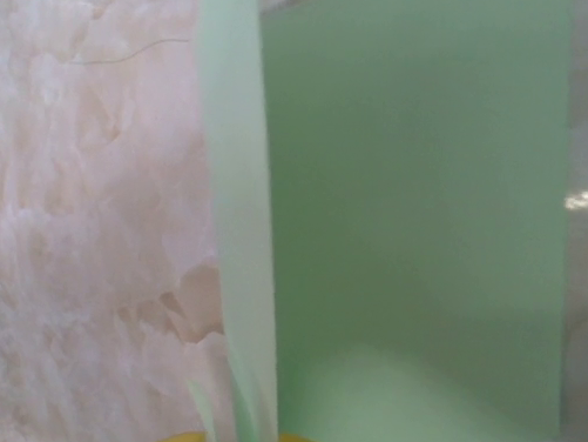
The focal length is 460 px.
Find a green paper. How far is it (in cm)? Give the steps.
Position in the image: (416, 106)
Edges: (274, 239), (565, 239)
Size in the image = 565 - 274 = 291 px
Real size ~ 6.7 cm
Distance from the camera = focal length * real size / size in the image = 460 * 6.7 / 291 = 10.6 cm
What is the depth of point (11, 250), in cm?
28.8
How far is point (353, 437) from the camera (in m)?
0.125
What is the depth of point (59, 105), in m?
0.207
